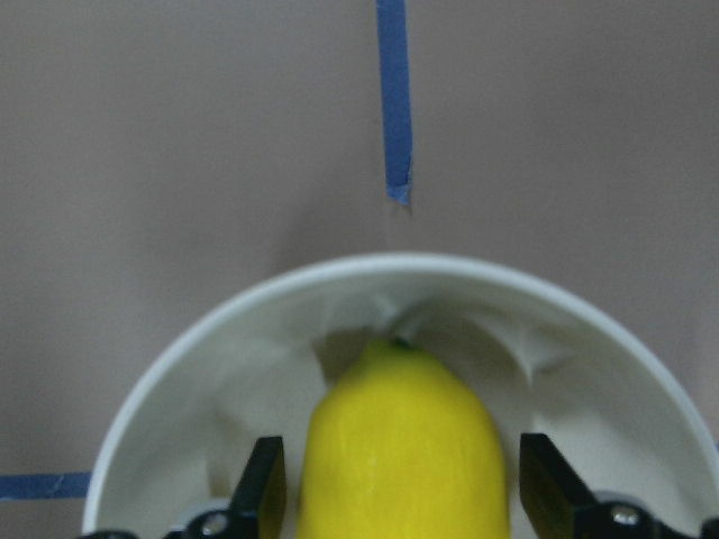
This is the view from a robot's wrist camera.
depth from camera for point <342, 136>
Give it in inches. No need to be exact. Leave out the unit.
7
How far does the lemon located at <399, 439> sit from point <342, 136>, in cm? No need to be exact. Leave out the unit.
10
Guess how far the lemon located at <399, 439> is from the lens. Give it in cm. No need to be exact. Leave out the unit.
13
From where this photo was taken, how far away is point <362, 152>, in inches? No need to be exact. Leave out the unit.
7
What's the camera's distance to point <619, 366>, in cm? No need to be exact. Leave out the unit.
17
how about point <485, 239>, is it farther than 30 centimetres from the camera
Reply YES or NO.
NO
